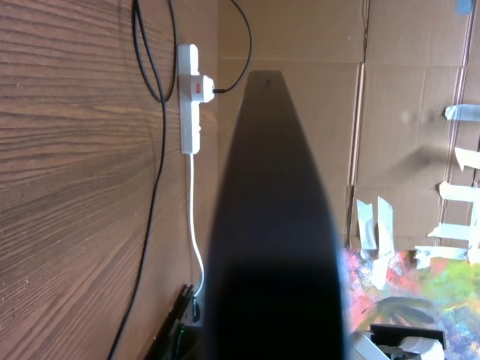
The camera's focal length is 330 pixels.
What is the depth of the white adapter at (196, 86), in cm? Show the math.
Actual size ≈ 20.5 cm
Opposite edges: (196, 45), (196, 153)
Size in pixels = 153 - 45 = 108 px
Distance = focal length * actual size / size in pixels = 330 * 20.5 / 108 = 62.6 cm
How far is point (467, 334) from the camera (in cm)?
117.7
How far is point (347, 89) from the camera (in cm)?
99.4
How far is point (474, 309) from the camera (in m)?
1.153
